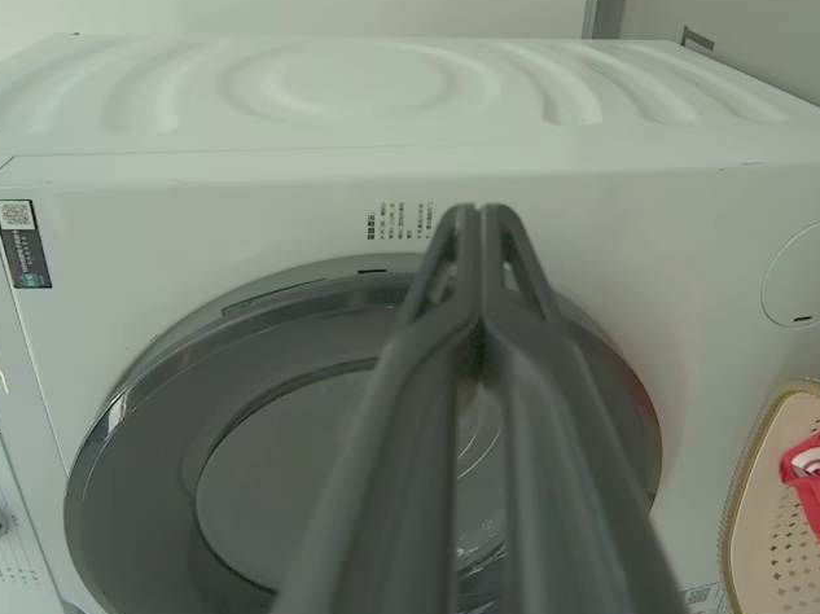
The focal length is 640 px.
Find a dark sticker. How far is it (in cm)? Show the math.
Pixel: (17, 220)
Edges: (11, 200), (33, 288)
Span in pixels = √((33 - 11)² + (288 - 200)²) = 91 px
Real span ≈ 5.8 cm
Distance from the camera = focal length × real span / span in pixels = 640 × 5.8 / 91 = 40.8 cm
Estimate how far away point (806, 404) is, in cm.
47.6
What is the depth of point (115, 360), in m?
0.424
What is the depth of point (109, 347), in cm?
41.9
